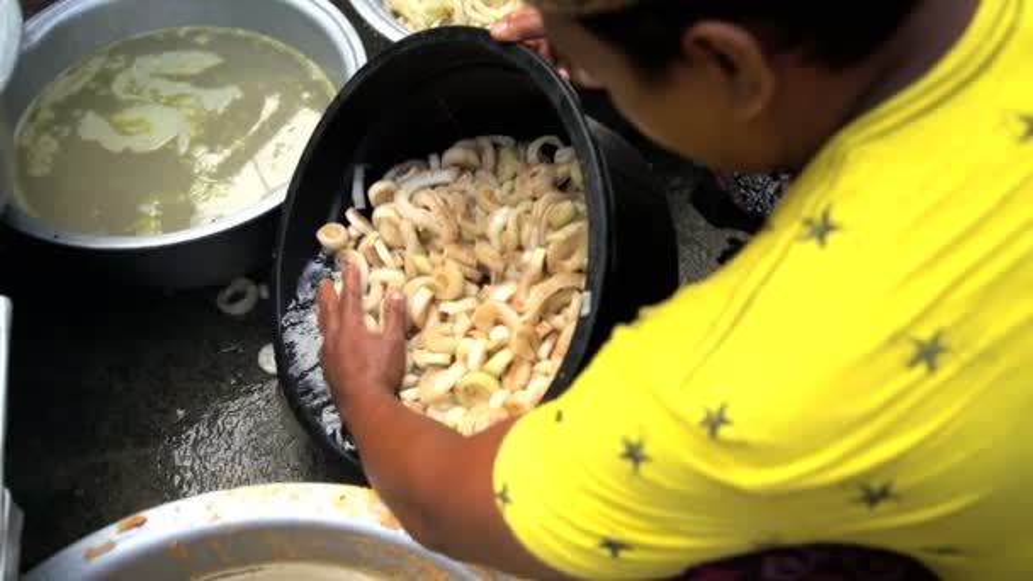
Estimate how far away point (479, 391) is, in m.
1.354
